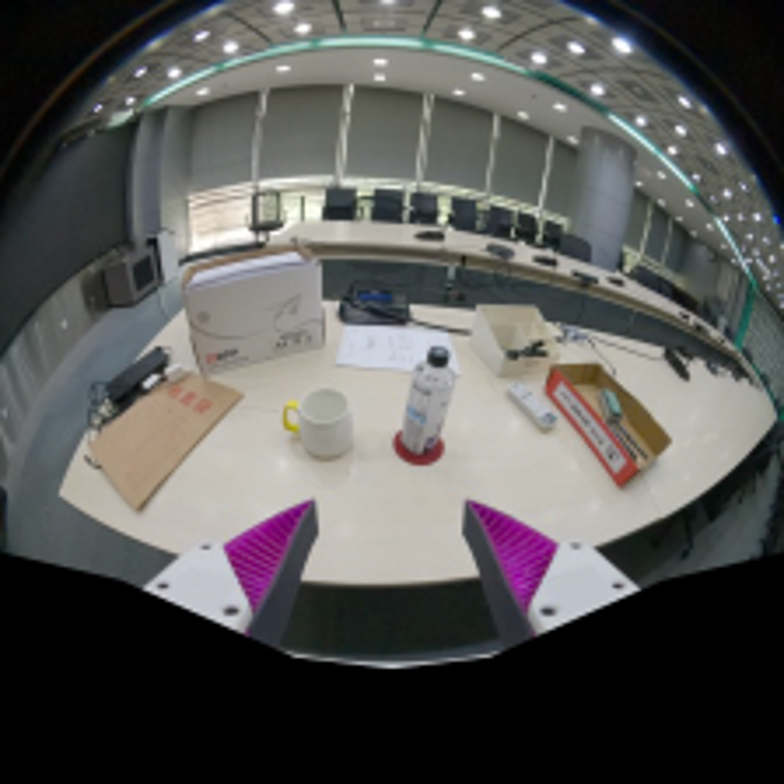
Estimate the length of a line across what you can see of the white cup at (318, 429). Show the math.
Actual size: about 11.2 cm
Edges: (318, 390), (318, 456)
Size in the image = 456 - 390 = 66 px
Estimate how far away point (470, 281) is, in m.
2.764
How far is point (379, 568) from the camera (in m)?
0.361
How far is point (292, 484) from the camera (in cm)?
45.0
